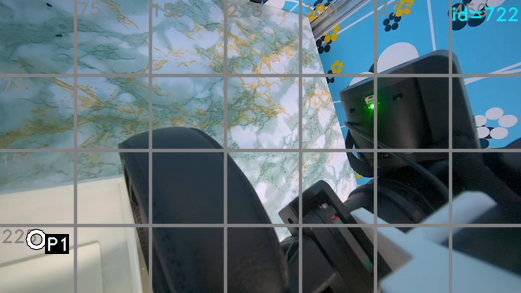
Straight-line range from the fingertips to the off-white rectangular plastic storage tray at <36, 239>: 0.18 metres.
